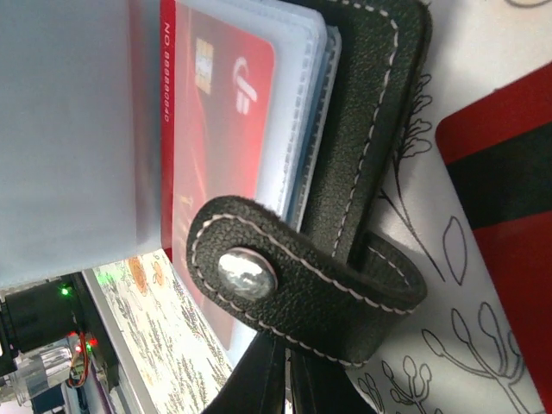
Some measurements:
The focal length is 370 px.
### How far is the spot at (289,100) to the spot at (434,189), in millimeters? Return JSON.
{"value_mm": 29}

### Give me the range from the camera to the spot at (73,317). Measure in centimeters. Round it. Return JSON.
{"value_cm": 38}

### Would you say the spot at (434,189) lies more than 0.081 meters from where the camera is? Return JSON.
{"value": false}

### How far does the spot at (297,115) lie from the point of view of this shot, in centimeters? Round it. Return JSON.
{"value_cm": 7}

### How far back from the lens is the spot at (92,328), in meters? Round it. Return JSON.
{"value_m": 0.38}

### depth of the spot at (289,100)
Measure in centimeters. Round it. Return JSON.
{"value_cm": 7}

